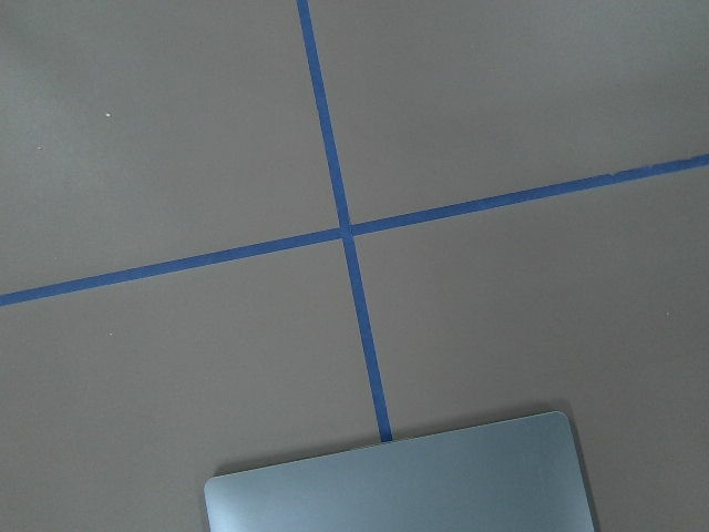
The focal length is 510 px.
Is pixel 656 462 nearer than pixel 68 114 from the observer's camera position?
Yes

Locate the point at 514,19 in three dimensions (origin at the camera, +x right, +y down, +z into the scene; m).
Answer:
(0.145, -0.225, 0.464)

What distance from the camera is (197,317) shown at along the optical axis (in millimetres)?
453

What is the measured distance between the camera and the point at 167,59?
47.8cm

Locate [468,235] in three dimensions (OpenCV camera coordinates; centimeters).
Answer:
(9.9, -2.8, 44.7)

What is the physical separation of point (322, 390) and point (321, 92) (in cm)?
26.6

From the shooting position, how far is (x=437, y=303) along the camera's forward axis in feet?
1.45

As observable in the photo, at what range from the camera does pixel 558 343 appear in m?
0.43

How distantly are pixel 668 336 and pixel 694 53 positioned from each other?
0.25 m

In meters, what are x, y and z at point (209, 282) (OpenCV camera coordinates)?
(-0.128, 0.012, 0.456)

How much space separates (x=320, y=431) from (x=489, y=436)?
140mm

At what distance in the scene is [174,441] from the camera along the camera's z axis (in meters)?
0.44

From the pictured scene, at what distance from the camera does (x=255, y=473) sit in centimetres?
42.8

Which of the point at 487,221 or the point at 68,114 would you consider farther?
the point at 68,114

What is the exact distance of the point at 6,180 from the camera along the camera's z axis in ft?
1.56

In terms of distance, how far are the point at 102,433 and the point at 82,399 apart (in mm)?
35

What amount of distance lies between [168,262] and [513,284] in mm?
303

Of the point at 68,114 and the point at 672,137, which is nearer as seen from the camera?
the point at 672,137

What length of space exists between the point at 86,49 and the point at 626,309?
542mm

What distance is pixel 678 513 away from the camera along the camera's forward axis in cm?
41.3

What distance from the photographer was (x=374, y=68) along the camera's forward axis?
1.530 feet
